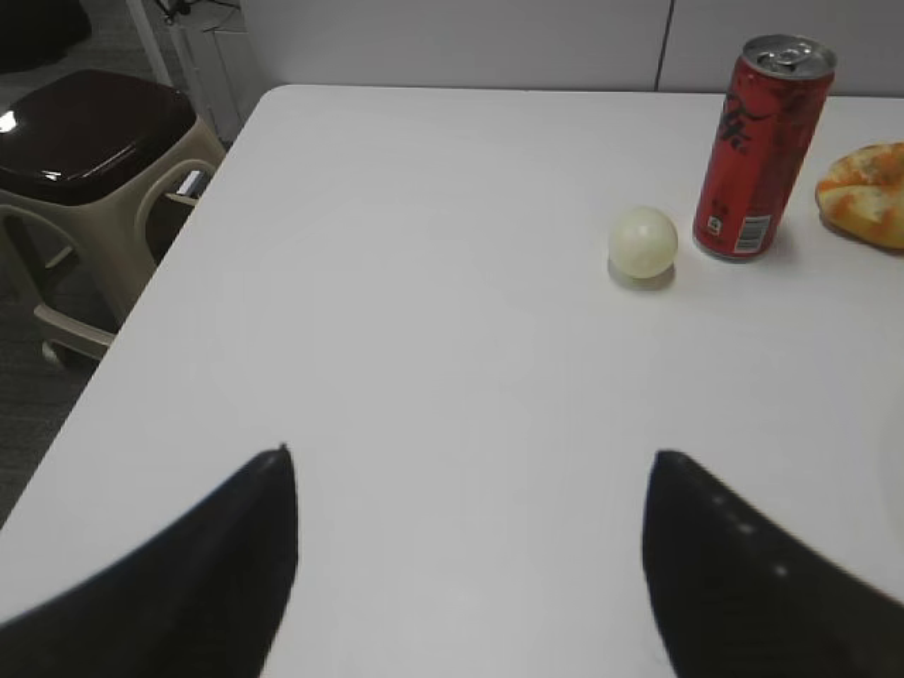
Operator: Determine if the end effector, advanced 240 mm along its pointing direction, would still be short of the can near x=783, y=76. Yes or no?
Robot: Yes.
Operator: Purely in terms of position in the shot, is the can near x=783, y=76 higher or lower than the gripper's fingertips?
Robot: Higher.
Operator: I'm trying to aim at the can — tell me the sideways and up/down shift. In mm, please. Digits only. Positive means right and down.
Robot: [183, -57]
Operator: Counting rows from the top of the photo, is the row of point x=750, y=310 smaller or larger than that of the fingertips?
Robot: Smaller.
